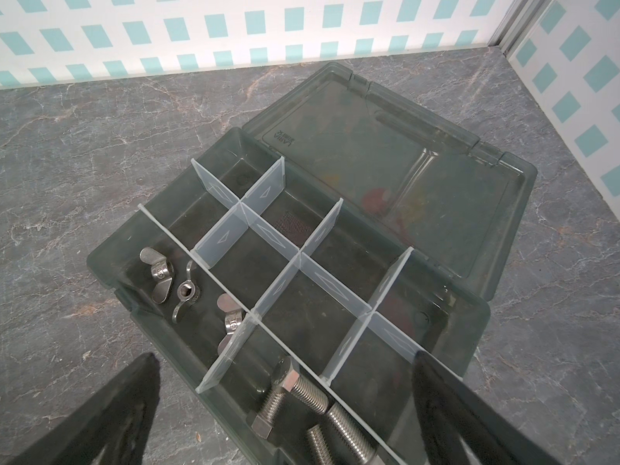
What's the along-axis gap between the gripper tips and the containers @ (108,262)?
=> 149 millimeters.
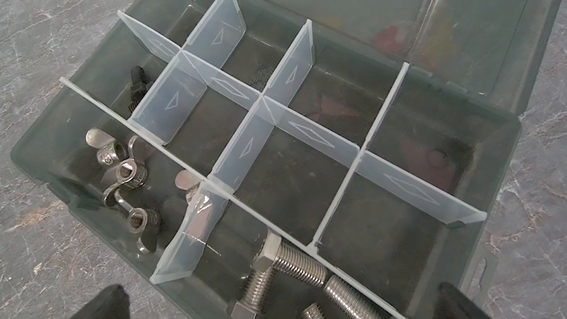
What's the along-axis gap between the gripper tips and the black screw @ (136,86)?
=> 202 millimeters.
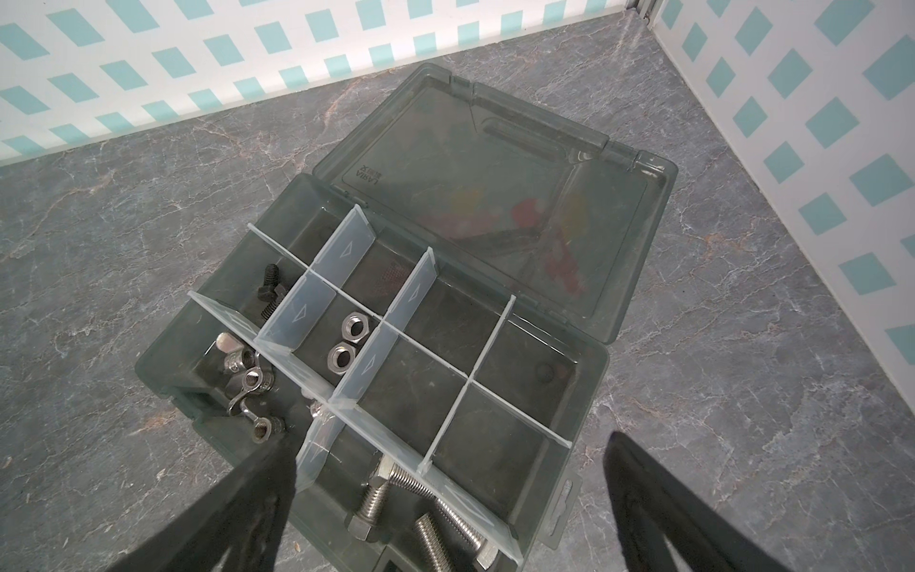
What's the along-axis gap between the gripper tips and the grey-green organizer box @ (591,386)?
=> 100 millimeters.
